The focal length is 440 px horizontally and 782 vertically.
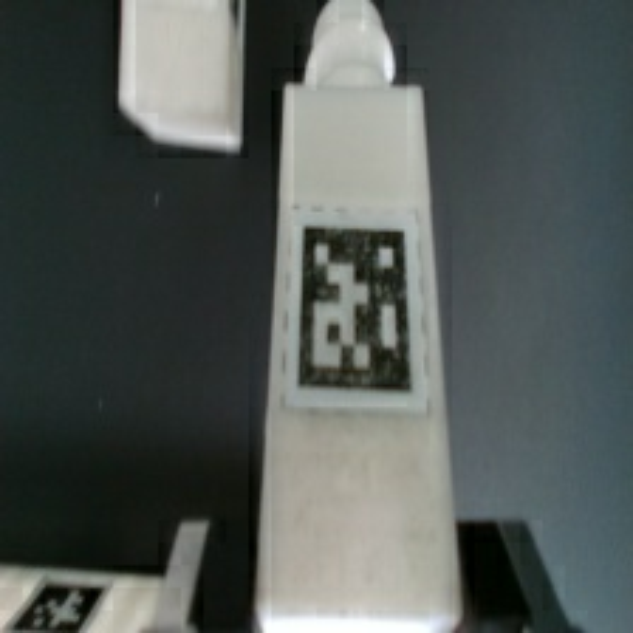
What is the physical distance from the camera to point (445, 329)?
0.530 feet

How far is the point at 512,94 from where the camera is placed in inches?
6.30

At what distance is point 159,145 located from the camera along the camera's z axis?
15.5cm

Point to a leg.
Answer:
[354,340]

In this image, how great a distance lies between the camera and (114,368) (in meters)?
0.156

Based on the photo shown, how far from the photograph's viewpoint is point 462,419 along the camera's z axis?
163 millimetres

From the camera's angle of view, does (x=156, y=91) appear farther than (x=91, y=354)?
No

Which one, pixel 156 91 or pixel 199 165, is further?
pixel 199 165

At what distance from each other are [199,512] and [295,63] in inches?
3.77

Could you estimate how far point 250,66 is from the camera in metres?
0.156

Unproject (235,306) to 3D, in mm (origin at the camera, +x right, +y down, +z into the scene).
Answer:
(-30, -1, 158)

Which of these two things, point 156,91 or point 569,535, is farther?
point 569,535

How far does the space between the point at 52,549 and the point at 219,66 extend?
113mm

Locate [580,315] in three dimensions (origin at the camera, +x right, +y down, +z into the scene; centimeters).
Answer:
(9.5, 0.1, 16.4)

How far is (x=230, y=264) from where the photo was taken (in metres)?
0.157

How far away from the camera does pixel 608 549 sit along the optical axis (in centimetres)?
16.9

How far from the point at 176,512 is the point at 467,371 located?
10.8 cm
